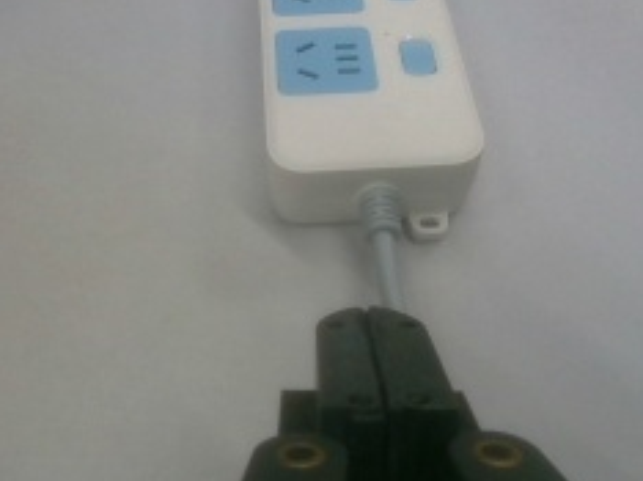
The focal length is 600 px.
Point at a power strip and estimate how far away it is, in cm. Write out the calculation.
Pixel: (372, 116)
Endpoints: (267, 112), (476, 112)
Size in the image = 476 - 267 = 209 px
Physical size: about 6.9 cm
Distance from the camera = focal length * physical size / size in the image = 600 * 6.9 / 209 = 19.8 cm
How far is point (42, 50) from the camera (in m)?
0.249
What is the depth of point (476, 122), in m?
0.195
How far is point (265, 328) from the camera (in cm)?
19.1
